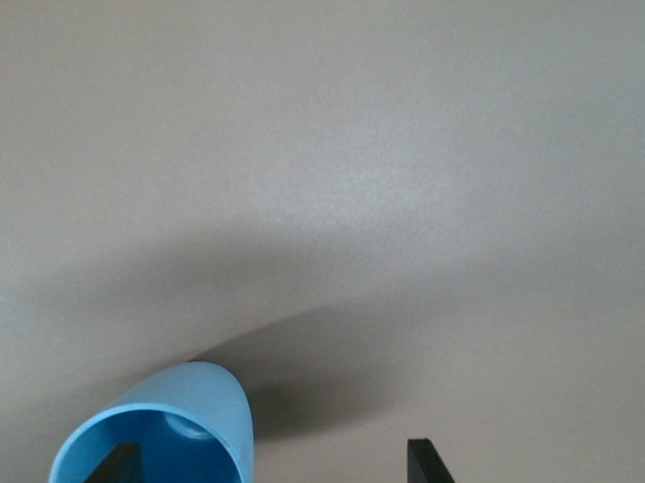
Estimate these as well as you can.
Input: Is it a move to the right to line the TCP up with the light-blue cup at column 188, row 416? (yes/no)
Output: no
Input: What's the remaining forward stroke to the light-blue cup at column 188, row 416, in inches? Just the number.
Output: 0.4
